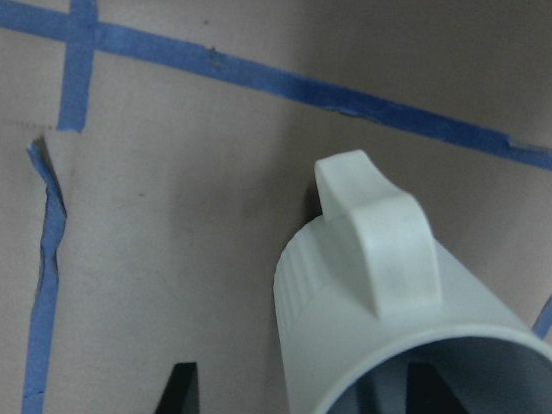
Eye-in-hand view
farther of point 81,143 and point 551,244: point 551,244
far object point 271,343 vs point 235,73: point 271,343
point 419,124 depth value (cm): 20
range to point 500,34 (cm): 19
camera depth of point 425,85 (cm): 19
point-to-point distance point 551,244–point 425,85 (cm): 10
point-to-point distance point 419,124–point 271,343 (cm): 12
